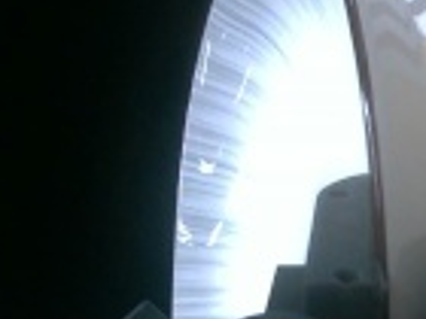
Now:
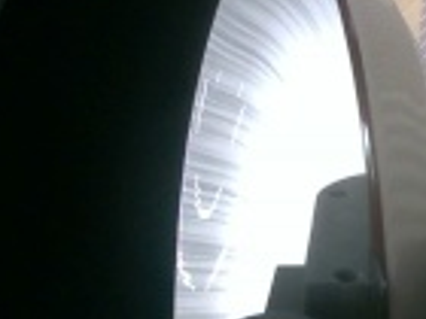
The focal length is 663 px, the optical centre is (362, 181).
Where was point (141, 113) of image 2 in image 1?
out of view
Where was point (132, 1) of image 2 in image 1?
out of view
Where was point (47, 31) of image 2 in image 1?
out of view
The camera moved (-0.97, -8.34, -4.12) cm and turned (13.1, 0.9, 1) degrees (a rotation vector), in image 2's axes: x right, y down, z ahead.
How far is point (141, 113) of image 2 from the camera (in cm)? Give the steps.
In image 1: out of view, so can't triangulate
Estimated depth ≈ 144.1 cm
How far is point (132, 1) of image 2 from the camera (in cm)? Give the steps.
In image 1: out of view, so can't triangulate
Estimated depth ≈ 144.2 cm
